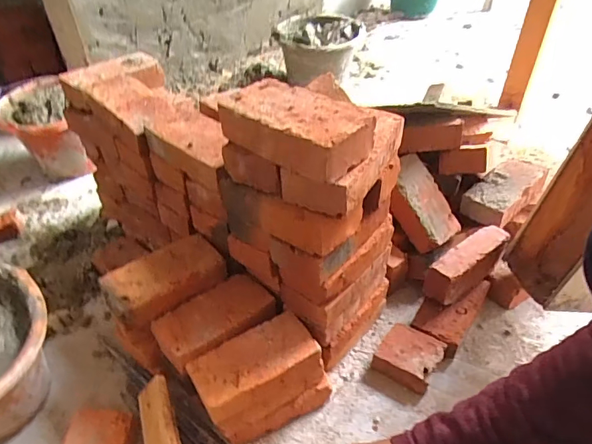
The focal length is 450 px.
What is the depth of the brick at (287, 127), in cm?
47.3
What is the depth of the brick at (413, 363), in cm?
68.2
